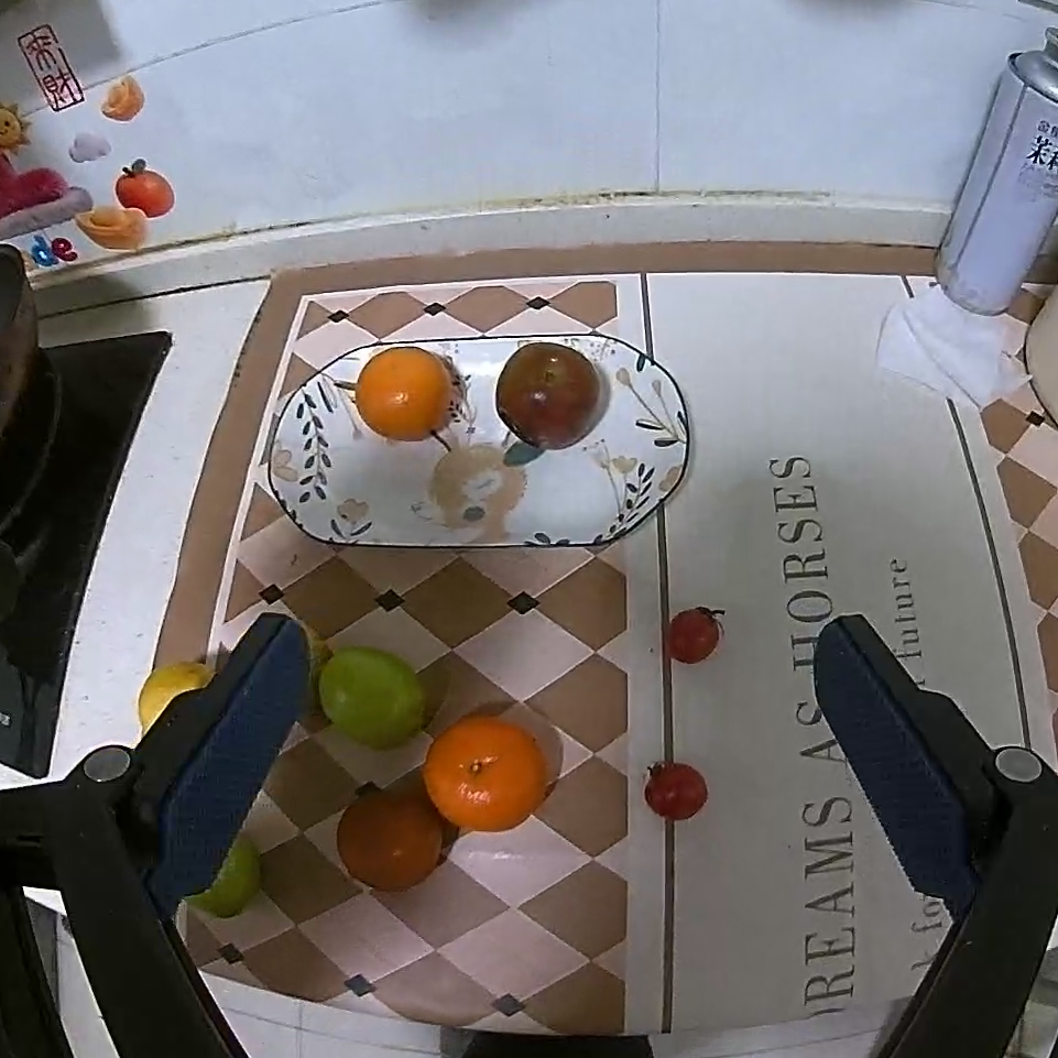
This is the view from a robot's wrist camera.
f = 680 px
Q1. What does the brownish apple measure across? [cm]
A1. 6.6 centimeters

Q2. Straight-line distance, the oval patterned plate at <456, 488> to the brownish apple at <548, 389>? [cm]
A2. 9.1 centimeters

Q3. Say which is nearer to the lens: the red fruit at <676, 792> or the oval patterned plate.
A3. the red fruit

